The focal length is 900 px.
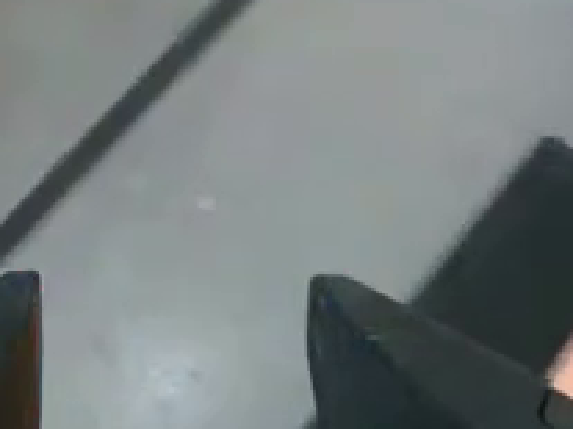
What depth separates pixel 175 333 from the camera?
1.512m

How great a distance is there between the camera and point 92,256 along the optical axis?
163.2cm

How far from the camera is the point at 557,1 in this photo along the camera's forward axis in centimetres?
169.8

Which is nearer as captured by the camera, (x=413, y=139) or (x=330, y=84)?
(x=413, y=139)

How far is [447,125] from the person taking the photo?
1611 millimetres

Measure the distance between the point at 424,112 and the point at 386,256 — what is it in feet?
0.944

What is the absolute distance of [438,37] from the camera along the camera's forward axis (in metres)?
1.713

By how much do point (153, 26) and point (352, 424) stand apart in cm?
188.9

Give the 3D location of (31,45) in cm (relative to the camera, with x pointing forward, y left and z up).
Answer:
(197.9, 58.2, 38.7)

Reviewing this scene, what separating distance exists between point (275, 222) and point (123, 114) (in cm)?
43.0

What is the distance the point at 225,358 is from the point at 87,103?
26.29 inches

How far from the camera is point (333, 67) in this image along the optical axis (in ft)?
5.690

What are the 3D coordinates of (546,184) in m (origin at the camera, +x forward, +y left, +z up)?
(0.945, -0.246, 0.032)

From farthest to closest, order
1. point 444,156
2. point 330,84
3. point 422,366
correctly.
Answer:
point 330,84 > point 444,156 > point 422,366

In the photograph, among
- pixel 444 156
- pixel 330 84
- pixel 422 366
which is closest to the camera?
pixel 422 366

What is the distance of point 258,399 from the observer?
1.427m

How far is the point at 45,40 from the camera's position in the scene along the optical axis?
196.9cm

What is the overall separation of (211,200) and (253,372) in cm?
34.2

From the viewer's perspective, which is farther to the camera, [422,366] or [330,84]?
[330,84]

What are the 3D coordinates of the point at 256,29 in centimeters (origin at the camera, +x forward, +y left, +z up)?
(183.3, 6.6, 37.7)

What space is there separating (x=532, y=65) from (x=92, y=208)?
821 millimetres

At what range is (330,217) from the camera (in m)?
1.565
